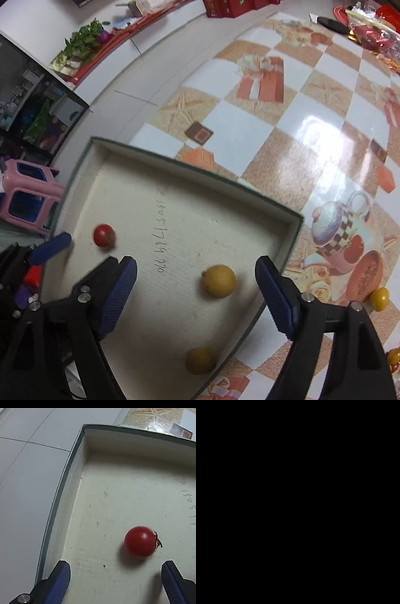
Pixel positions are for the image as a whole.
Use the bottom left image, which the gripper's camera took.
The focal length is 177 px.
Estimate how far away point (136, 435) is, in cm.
13.3
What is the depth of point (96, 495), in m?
0.149
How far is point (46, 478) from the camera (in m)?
0.812
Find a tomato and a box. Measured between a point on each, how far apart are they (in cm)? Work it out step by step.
Tomato: pixel (140, 541), depth ≈ 11.9 cm
Box: pixel (171, 500), depth ≈ 14.6 cm
Difference across the image ≈ 4.4 cm
Depth difference = 14.6 - 11.9 = 2.7 cm
Total distance = √(difference across the image² + depth difference²) = √(4.4² + 2.7²) = 5.2 cm
